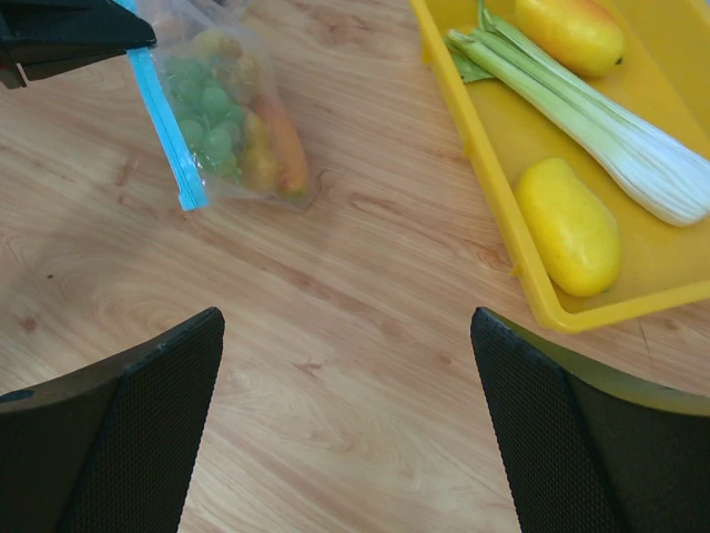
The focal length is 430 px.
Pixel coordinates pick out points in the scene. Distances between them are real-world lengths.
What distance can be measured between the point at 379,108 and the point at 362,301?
0.209m

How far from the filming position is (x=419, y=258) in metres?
0.378

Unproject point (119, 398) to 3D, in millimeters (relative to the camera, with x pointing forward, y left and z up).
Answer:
(83, 45, -26)

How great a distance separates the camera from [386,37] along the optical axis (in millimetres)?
481

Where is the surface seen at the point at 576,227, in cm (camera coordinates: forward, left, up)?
(31.7, -16.8, 2.8)

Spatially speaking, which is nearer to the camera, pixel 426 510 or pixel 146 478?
pixel 146 478

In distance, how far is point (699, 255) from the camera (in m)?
0.354

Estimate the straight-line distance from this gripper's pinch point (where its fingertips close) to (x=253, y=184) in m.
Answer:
0.198

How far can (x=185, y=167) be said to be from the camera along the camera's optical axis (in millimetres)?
254

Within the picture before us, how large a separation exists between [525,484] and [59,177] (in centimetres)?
50.8

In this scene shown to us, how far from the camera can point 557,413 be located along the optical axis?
89mm

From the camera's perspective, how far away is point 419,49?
47.0cm

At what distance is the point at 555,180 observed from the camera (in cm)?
33.7

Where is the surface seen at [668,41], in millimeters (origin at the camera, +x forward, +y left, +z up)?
(411, -308, 216)

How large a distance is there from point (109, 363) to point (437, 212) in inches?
13.09

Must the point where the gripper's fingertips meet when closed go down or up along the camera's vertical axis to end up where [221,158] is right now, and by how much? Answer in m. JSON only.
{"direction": "up", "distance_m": 0.091}

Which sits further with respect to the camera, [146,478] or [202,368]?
[202,368]

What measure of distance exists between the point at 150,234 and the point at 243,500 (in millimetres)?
250

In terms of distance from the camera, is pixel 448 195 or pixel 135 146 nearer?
pixel 448 195

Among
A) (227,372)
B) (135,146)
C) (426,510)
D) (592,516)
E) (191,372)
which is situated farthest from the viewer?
(135,146)

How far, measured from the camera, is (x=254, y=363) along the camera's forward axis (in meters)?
0.355

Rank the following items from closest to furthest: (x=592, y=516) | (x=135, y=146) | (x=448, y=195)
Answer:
(x=592, y=516), (x=448, y=195), (x=135, y=146)

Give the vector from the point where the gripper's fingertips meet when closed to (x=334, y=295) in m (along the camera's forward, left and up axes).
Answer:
(0.223, 0.012, -0.007)

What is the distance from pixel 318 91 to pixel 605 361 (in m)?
0.372

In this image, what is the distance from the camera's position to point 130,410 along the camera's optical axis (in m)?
0.087

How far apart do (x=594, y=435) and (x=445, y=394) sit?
0.269 metres

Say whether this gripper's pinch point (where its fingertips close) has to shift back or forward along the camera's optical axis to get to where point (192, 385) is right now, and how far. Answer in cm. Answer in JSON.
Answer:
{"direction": "back", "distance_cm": 2.8}
